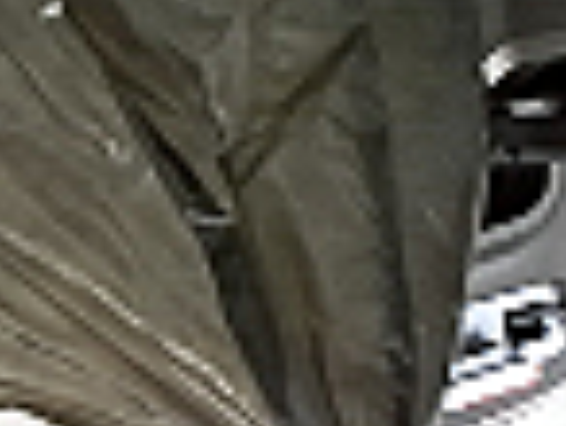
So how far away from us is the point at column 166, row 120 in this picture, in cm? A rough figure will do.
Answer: 14 centimetres
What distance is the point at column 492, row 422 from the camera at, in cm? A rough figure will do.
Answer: 53 centimetres
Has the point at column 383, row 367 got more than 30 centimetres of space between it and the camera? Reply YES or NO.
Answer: NO
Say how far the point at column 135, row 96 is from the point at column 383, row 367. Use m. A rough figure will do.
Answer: 0.07 metres
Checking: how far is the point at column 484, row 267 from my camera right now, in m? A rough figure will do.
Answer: 0.52 metres
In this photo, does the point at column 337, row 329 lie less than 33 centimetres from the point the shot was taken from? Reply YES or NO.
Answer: YES
